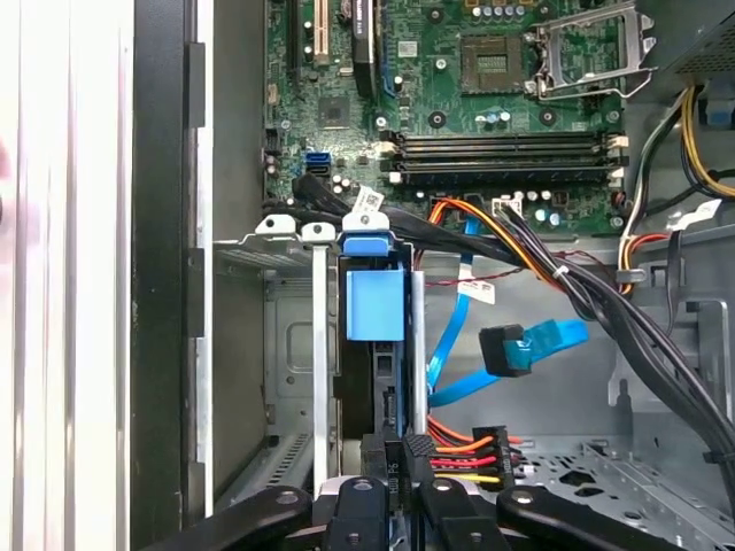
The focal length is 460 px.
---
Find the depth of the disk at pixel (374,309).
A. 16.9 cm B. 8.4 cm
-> A.
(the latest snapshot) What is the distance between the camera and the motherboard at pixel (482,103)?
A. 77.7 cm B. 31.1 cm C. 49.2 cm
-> B.
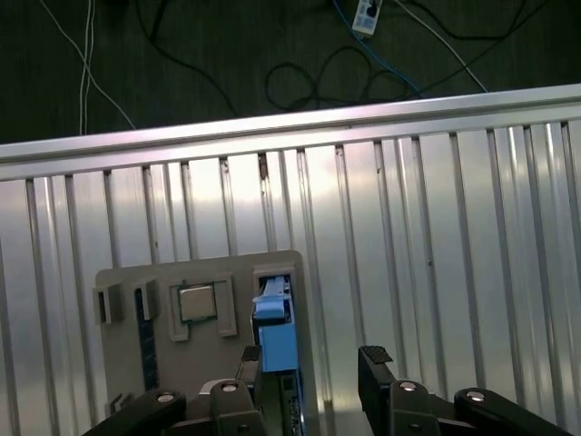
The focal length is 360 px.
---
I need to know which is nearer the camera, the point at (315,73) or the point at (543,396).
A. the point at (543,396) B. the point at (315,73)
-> A.
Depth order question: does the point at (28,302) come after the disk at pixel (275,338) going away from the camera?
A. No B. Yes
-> B.
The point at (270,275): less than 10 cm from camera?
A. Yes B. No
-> B.
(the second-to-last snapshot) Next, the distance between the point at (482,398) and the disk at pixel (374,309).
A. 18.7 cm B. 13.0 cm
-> A.
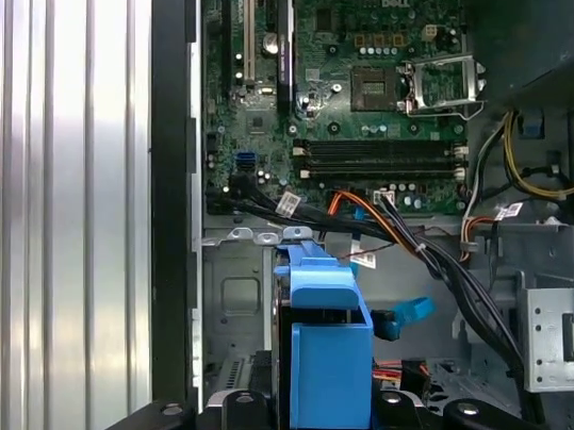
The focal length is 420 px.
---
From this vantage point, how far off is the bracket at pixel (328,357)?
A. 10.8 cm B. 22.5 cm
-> A.
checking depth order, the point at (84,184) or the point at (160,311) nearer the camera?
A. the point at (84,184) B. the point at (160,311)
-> B.
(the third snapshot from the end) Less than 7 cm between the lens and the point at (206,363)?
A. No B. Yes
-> A.
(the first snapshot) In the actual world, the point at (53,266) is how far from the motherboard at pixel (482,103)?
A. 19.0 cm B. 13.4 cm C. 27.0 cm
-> C.
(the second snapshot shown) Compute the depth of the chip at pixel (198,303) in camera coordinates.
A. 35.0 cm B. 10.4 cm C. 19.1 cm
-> A.
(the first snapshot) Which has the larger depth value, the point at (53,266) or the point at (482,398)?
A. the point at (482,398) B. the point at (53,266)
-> A.
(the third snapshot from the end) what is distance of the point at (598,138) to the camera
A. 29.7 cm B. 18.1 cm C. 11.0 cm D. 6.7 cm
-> A.
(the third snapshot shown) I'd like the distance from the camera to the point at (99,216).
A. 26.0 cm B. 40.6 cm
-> B.
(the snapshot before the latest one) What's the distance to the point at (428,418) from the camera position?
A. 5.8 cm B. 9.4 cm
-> B.
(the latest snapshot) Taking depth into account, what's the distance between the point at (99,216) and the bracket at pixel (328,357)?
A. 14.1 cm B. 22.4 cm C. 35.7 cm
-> C.
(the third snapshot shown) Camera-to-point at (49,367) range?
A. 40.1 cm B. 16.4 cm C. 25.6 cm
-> A.
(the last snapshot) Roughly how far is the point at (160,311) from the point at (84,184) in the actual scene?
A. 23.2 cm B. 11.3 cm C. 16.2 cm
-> A.
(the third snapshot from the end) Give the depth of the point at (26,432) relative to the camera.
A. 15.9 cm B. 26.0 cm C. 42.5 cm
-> A.
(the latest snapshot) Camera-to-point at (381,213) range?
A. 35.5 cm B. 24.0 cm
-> A.
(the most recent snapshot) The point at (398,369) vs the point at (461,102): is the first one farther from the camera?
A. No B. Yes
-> A.
